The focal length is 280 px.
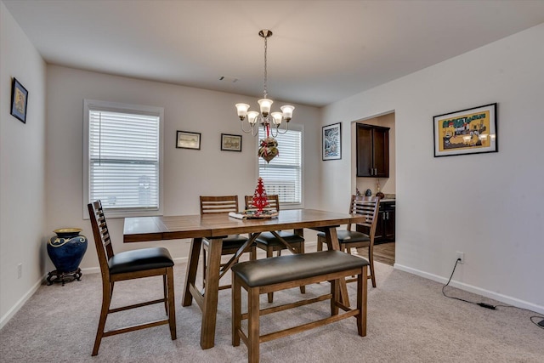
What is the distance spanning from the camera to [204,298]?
1.96 meters

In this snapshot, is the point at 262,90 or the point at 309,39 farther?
the point at 262,90

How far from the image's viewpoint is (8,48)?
7.61 feet

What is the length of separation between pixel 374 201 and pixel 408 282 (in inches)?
39.8

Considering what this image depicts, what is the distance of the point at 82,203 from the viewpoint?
11.3 ft

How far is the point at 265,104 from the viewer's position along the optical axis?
97.5 inches

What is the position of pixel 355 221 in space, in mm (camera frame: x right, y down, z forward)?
(752, 359, 2492)

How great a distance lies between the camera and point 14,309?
7.70ft

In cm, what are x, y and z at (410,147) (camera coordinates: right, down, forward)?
(177, -44, 356)

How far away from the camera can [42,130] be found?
316cm

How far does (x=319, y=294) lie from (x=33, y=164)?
10.6 feet

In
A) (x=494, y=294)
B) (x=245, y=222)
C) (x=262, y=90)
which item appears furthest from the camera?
(x=262, y=90)

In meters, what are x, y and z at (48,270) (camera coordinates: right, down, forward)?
(-2.63, 1.05, 3.27)

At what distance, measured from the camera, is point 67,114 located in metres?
3.40

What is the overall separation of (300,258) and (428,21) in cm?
227

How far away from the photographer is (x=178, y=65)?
330cm

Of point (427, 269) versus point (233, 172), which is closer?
point (427, 269)

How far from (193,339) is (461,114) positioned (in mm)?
3352

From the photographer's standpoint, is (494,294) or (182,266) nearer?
(494,294)

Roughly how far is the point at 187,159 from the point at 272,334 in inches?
115

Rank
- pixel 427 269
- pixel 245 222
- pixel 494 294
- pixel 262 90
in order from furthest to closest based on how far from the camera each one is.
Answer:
pixel 262 90 → pixel 427 269 → pixel 494 294 → pixel 245 222

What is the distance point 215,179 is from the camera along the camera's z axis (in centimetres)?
423

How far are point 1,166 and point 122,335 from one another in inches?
64.5
